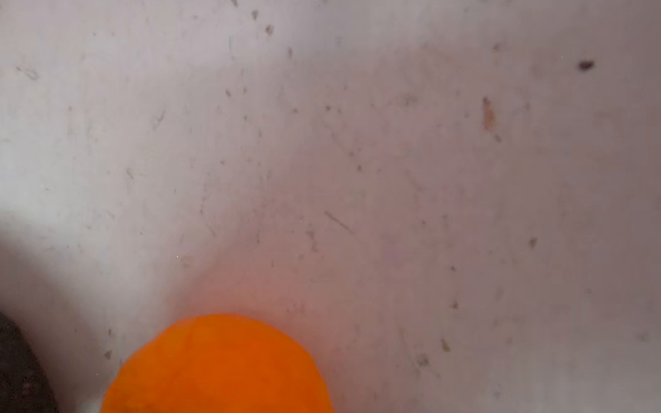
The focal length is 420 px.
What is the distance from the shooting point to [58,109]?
10.3 centimetres

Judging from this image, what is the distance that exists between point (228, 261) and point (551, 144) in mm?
78

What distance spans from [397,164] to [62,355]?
11.0 centimetres

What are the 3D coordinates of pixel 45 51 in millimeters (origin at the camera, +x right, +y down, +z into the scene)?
(-79, -41, 101)

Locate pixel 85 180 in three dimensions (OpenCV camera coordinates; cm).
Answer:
(-6.9, -0.7, 10.5)

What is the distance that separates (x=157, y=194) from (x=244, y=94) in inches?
1.36

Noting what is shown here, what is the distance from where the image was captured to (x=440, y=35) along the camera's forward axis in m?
0.105

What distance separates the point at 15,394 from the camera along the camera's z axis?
9.0cm

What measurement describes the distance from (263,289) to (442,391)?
0.050 m

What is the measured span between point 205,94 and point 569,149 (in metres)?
0.083

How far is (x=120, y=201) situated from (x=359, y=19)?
75mm

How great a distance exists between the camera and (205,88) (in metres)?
0.104

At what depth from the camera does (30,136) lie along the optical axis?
10.3 cm

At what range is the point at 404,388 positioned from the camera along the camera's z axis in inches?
4.49

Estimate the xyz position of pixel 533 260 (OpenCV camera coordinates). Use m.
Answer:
(0.043, 0.012, 0.111)

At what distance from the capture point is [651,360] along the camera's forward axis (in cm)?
11.3

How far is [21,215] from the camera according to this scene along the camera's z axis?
0.347 feet

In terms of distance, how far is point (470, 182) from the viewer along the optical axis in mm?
109
